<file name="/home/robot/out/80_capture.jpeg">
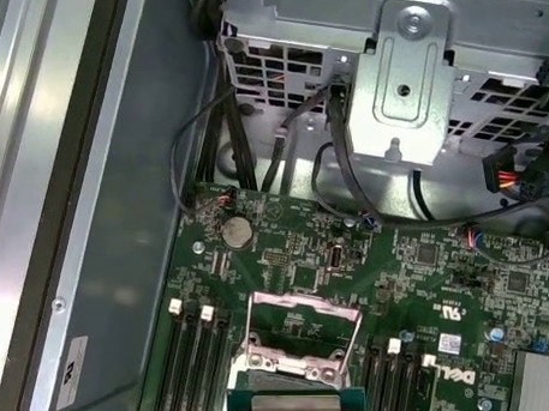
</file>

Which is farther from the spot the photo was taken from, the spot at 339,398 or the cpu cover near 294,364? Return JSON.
{"value": "cpu cover near 294,364"}
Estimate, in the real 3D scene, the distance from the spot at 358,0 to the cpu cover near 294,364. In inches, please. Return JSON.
{"value_in": 8.2}
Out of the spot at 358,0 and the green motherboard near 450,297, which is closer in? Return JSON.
{"value": "spot at 358,0"}
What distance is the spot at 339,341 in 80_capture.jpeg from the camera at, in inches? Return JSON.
{"value_in": 11.7}
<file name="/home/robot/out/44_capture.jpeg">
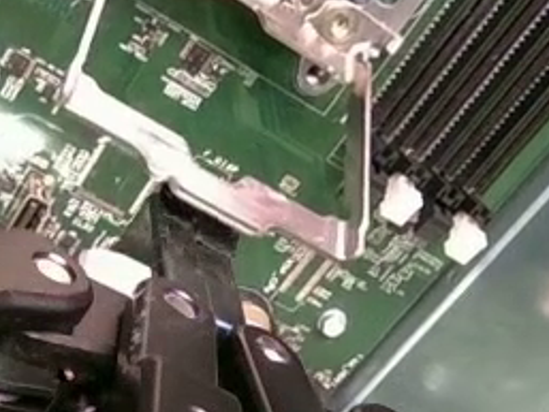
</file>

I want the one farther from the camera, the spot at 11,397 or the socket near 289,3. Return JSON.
{"value": "socket near 289,3"}
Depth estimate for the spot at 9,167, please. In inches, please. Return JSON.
{"value_in": 7.8}
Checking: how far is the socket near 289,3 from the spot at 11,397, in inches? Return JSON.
{"value_in": 4.5}
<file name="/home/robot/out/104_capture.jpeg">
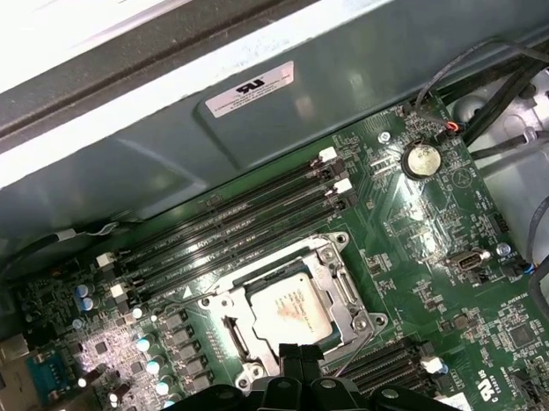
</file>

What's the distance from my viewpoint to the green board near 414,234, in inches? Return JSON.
{"value_in": 8.5}
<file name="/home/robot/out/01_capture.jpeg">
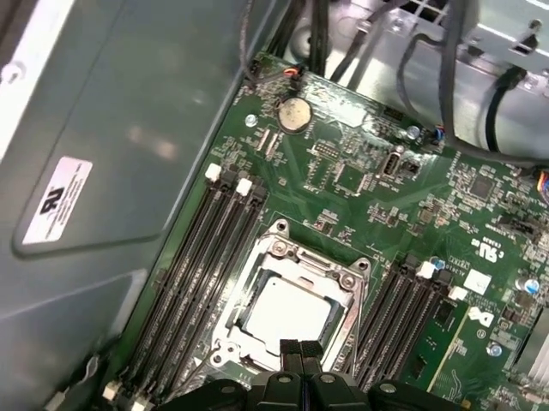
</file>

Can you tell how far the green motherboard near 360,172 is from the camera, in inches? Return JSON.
{"value_in": 8.3}
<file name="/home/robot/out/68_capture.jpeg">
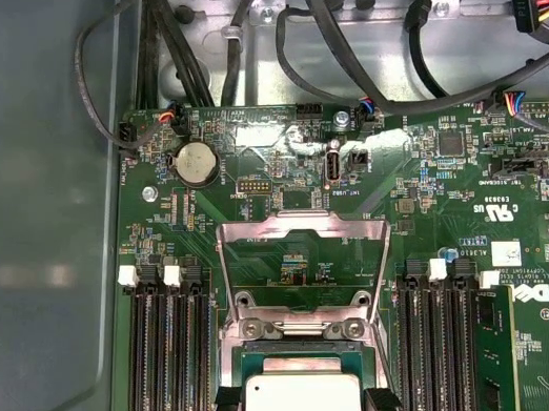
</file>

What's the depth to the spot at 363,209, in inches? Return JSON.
{"value_in": 7.8}
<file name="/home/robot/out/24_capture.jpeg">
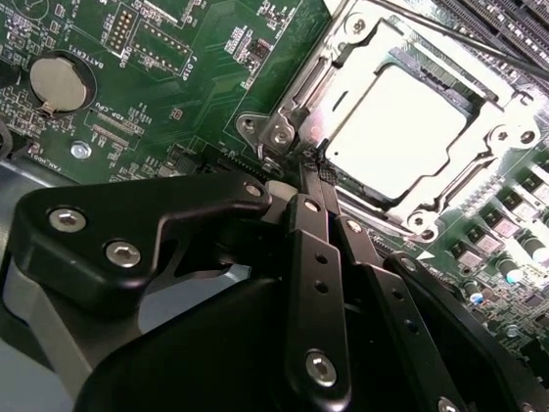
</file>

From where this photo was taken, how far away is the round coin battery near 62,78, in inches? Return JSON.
{"value_in": 5.4}
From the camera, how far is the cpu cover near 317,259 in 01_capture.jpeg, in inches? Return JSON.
{"value_in": 8.1}
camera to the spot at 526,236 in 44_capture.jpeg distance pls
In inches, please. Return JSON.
{"value_in": 8.8}
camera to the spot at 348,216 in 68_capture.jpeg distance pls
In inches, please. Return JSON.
{"value_in": 7.8}
